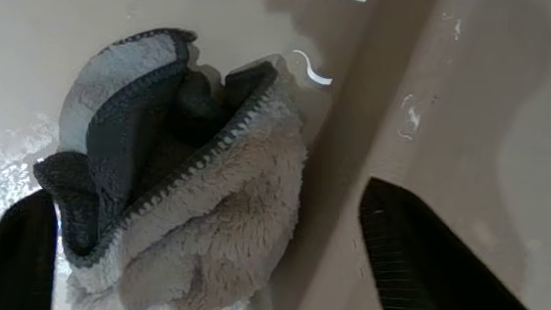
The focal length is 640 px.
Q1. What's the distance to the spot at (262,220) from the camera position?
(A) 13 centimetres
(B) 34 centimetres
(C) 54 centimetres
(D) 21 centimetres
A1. (D)

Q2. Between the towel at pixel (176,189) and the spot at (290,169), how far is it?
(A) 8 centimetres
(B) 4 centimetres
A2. (B)

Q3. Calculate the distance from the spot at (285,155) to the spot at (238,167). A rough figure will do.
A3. 2 centimetres

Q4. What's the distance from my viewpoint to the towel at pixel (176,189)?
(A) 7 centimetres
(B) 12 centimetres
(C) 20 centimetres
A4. (C)

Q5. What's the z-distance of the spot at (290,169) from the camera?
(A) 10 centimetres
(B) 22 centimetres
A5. (B)

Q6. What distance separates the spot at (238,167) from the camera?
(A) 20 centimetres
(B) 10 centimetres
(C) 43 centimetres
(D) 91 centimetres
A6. (A)

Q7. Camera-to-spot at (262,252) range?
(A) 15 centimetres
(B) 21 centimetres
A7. (B)

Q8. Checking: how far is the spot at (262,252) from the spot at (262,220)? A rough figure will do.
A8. 1 centimetre

